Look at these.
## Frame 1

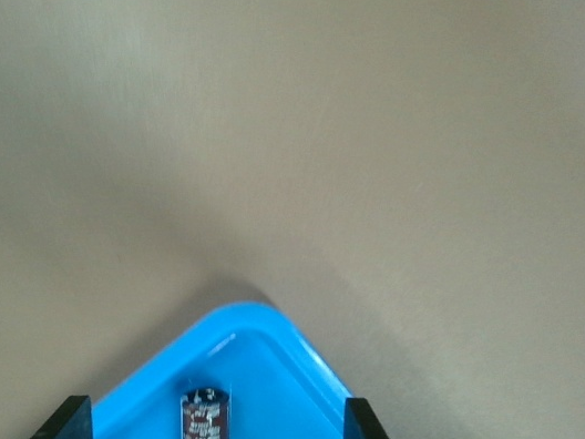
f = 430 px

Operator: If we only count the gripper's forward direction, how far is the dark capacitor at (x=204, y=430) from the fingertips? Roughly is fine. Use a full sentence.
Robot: The remaining forward travel before the fingers are even with the dark capacitor at (x=204, y=430) is 7 cm.
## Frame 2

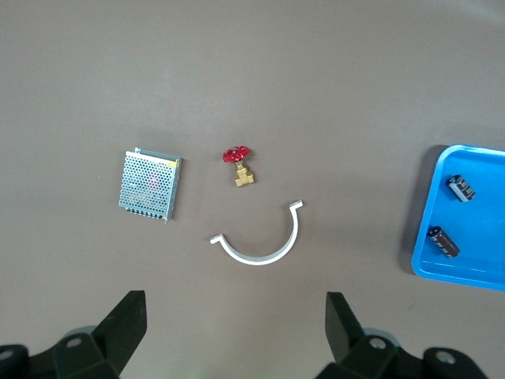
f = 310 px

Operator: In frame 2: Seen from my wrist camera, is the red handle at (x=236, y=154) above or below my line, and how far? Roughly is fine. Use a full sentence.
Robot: For the arm to point straight at the red handle at (x=236, y=154), its up/down shift in the gripper's own frame is 10 cm up.
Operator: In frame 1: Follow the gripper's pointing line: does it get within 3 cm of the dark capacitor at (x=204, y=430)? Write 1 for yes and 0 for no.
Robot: 0
